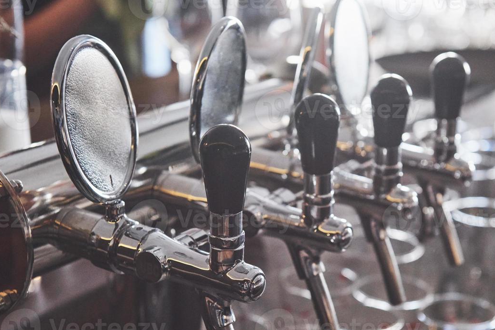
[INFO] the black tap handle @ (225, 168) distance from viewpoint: 71.8 cm
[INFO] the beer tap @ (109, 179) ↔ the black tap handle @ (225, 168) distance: 10.9 cm
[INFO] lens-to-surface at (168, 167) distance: 92.0 cm
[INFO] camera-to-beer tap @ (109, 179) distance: 78.7 cm
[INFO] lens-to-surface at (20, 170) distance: 81.5 cm
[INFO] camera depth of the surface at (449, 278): 130.1 cm
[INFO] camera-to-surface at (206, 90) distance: 87.6 cm
